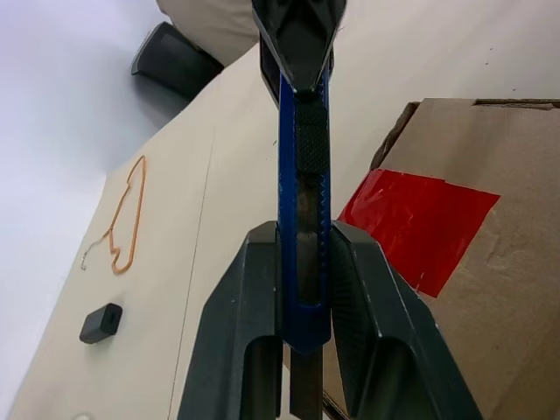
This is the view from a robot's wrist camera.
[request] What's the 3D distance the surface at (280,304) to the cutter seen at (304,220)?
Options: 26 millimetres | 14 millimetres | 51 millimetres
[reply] 26 millimetres
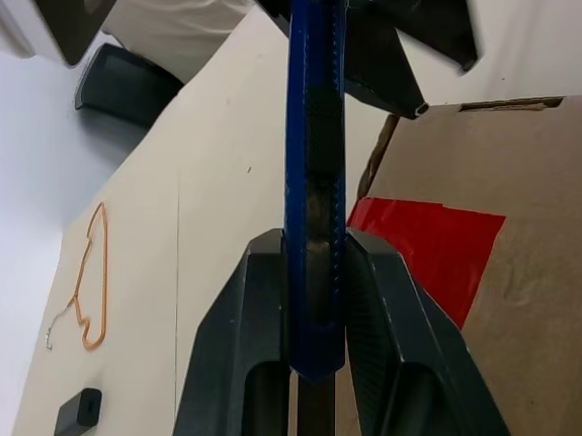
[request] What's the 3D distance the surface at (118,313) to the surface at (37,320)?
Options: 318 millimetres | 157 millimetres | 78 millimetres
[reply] 318 millimetres
